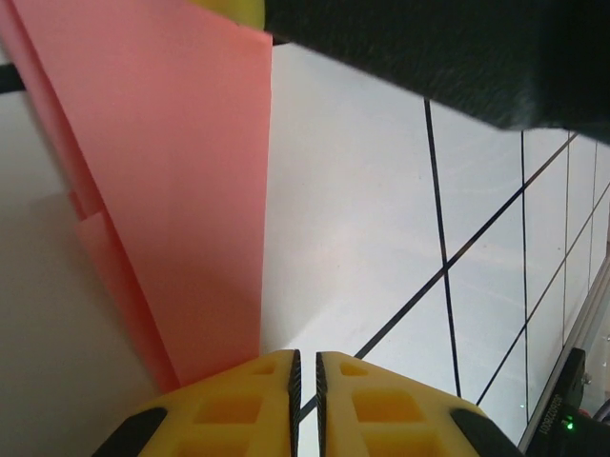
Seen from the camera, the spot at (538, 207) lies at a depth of 25.1 cm.
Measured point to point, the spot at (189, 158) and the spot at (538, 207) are 25.1 cm apart.
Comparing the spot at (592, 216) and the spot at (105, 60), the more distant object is the spot at (592, 216).
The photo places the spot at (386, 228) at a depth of 13.1 cm.
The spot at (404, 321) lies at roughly 14.6 cm from the camera.
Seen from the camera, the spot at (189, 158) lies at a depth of 7.8 cm.
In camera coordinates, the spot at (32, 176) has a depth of 6.1 cm.
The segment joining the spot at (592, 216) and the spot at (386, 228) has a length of 36.6 cm.
